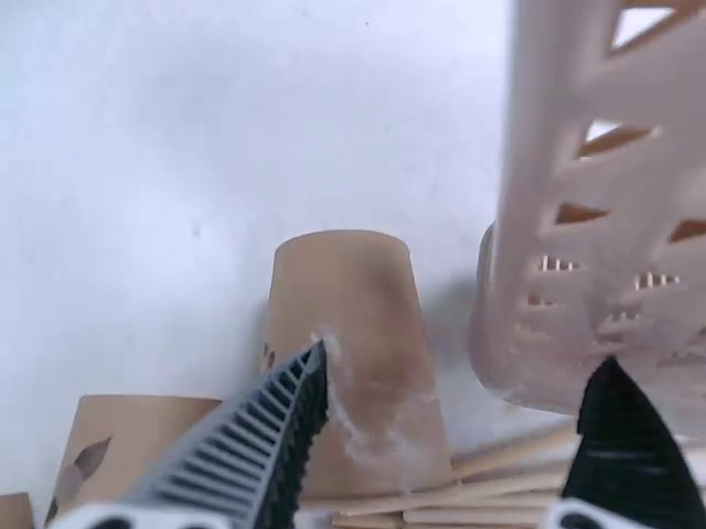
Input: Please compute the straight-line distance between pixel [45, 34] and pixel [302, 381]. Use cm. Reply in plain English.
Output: The distance from pixel [45, 34] to pixel [302, 381] is 26.8 cm.
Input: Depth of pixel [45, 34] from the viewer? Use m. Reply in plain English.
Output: The estimated depth of pixel [45, 34] from the camera is 0.270 m.
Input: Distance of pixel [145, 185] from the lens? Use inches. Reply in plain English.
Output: In camera coordinates, pixel [145, 185] has a depth of 9.6 in.
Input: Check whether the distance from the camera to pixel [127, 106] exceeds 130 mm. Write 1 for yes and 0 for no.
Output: 1
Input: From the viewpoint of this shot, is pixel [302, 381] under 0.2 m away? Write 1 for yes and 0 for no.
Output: 1
